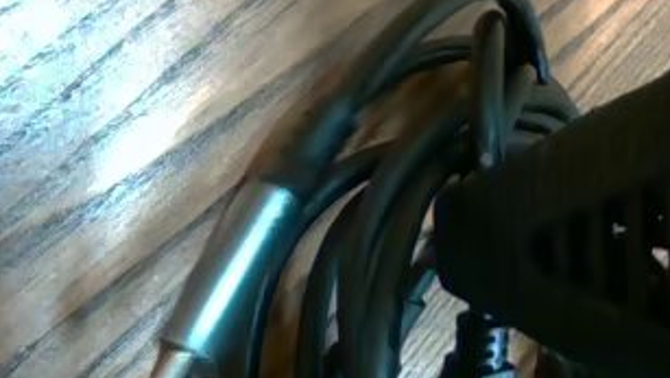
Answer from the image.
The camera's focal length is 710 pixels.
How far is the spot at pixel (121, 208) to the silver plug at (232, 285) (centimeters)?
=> Just about 2.1 cm.
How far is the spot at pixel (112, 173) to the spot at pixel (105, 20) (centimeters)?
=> Just about 2.4 cm.
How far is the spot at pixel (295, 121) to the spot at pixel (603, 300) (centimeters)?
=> Just about 6.5 cm.
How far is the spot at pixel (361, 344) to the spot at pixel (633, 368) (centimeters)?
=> Just about 3.6 cm.
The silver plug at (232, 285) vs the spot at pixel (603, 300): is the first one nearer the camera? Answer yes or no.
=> No
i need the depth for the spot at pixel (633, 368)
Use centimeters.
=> About 7.9 cm from the camera.
